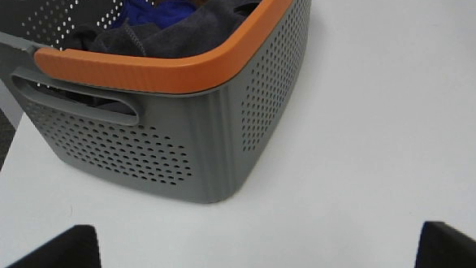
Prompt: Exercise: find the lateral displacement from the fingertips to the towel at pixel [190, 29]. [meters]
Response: My estimate is 0.079 meters to the left.

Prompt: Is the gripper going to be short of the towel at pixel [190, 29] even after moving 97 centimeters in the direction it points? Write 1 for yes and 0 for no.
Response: 0

